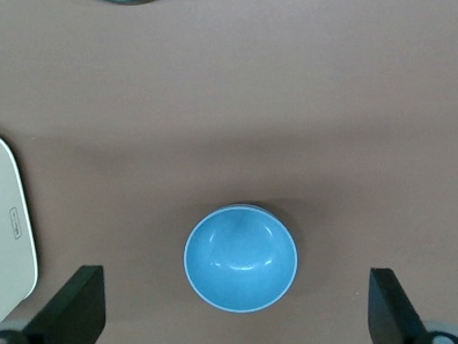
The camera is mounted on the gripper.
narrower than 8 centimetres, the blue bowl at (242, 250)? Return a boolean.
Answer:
False
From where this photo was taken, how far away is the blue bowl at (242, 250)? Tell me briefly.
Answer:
The blue bowl at (242, 250) sits about 57.3 centimetres away.
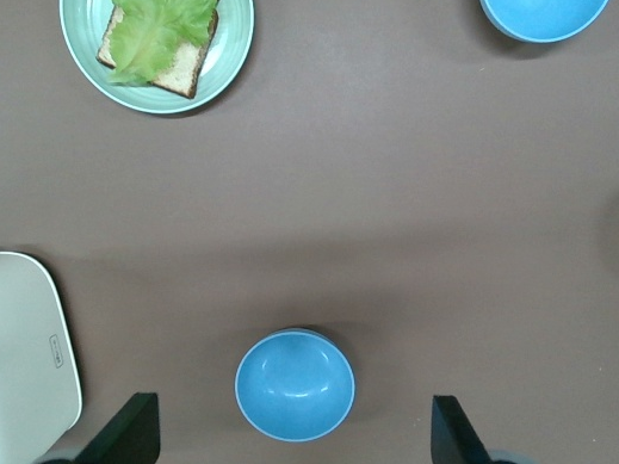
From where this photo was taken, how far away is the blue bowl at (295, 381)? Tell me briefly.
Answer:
The blue bowl at (295, 381) sits about 56.1 centimetres away.
